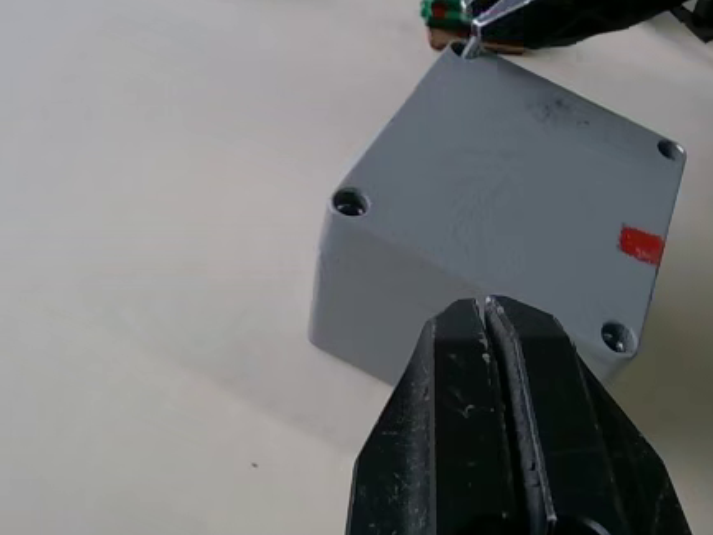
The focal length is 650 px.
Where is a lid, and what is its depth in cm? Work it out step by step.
Pixel: (524, 185)
Opposite edges: (388, 125), (659, 260)
Size in the image = √((659 − 388)² + (260 − 125)²) = 303 px
True size ≈ 7.2 cm
Distance = focal length × true size ÷ size in the image = 650 × 7.2 ÷ 303 = 15.4 cm
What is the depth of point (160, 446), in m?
0.154
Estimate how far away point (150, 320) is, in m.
0.171
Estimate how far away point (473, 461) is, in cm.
6.1
